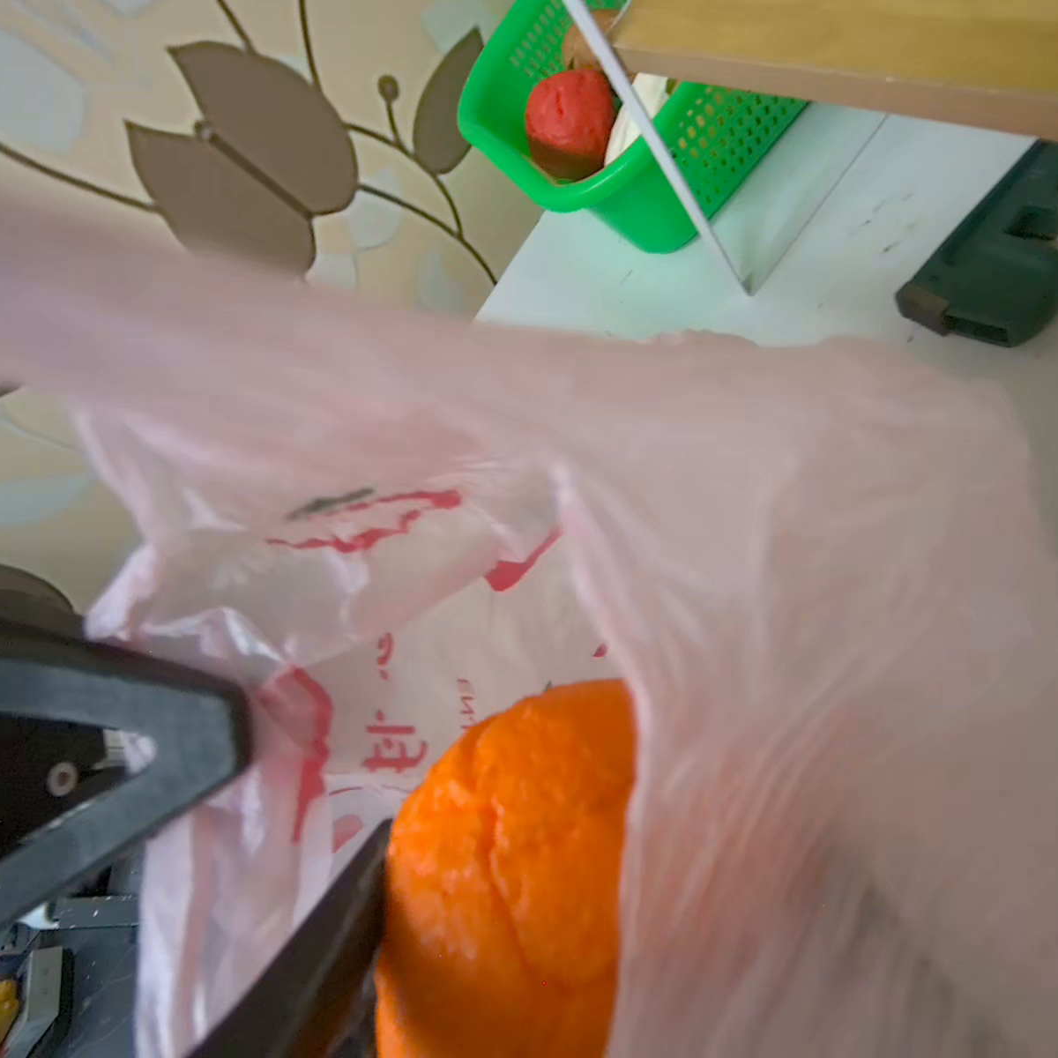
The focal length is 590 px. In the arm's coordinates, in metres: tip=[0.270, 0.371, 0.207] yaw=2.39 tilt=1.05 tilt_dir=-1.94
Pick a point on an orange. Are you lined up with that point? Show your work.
Orange: pixel (508, 852)
Where the gripper would land if it went straight down: (590, 852)
Error right in the image ~ 0.004 m
Error up in the image ~ 0.001 m
Image right, in the arm's axes = (cos(yaw), sin(yaw)) = (cos(2.39), sin(2.39)) = (-0.731, 0.683)
Image up, in the arm's axes = (-sin(yaw), cos(yaw)) = (-0.683, -0.731)
Move = error right * image right + error up * image up = 0.004 * (-0.731, 0.683) + 0.001 * (-0.683, -0.731) = (-0.004, 0.002) m
Goal = tip + move = (0.270, 0.371) + (-0.004, 0.002) = (0.266, 0.373) m
Distance to move = sqrt((-0.004)**2 + 0.002**2) = 0.004 m
Lined up (within 0.02 m)? 0.004 < 0.02, so yes
